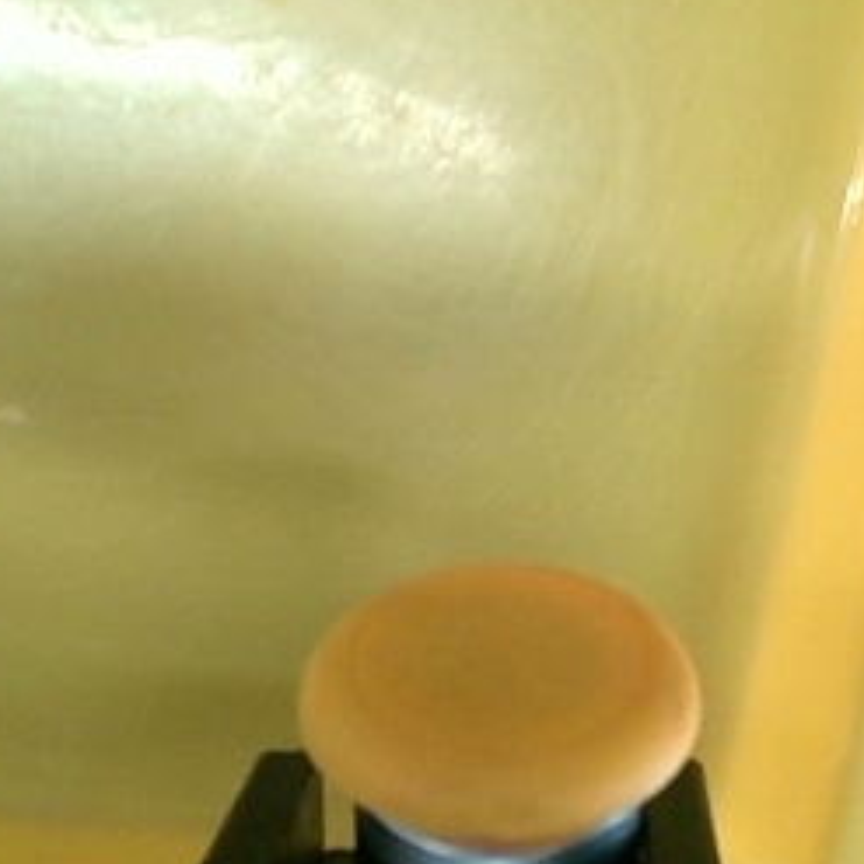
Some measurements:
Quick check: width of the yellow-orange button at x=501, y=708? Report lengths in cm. 3.9 centimetres
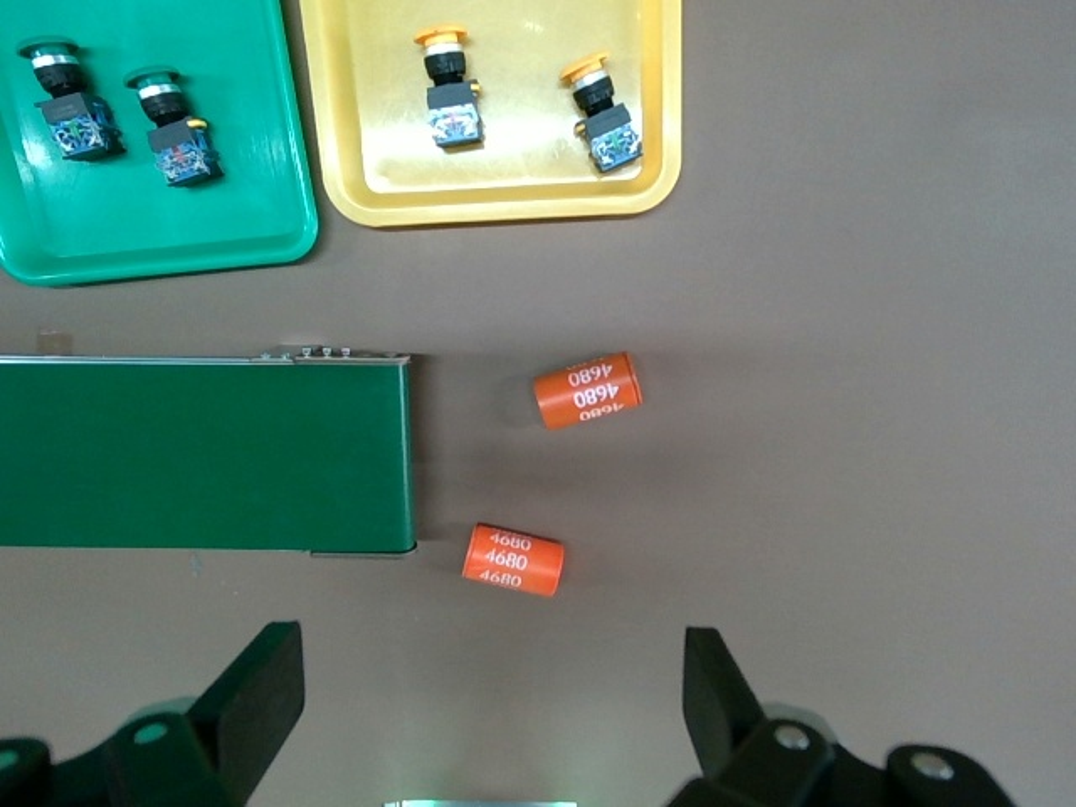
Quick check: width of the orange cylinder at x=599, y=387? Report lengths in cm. 4.5 centimetres
